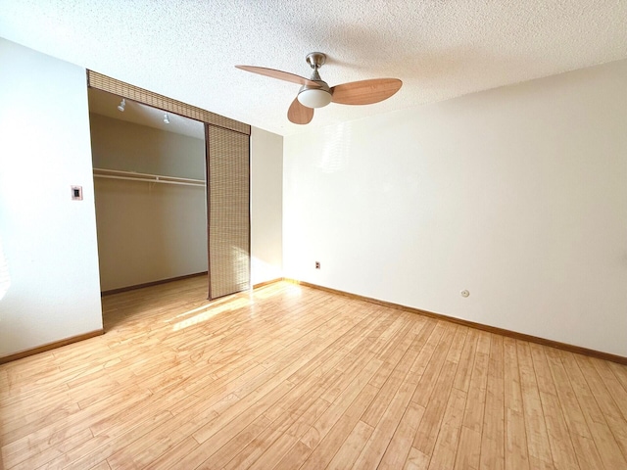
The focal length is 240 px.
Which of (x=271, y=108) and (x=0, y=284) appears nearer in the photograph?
(x=0, y=284)

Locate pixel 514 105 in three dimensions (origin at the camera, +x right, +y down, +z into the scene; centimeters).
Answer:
(190, -122, 228)

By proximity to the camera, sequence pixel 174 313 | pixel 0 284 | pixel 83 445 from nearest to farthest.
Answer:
pixel 83 445 → pixel 0 284 → pixel 174 313

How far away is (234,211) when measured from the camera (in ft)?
11.3

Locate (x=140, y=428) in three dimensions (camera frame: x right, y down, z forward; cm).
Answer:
(-98, 109, 137)

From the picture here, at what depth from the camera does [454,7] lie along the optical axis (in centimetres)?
142

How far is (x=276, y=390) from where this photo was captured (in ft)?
5.49

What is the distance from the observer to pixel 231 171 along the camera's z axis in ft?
11.0

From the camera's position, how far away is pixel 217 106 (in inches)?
113

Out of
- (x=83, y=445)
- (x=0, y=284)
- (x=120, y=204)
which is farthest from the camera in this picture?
(x=120, y=204)

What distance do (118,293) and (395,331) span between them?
3765mm

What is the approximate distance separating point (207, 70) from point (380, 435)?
298 centimetres

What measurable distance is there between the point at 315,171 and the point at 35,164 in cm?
290

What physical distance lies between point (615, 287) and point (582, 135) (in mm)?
1288

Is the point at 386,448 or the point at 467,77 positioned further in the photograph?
the point at 467,77

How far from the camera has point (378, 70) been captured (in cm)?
208

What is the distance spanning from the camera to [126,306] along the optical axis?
3.01 metres

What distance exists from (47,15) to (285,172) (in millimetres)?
2840

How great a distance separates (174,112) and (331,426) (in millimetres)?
3334

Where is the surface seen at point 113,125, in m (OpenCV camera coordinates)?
(-2.77, -1.51, 3.34)

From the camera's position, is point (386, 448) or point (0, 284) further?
point (0, 284)

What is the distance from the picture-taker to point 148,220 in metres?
3.73

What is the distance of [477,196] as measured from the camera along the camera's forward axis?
8.21 ft
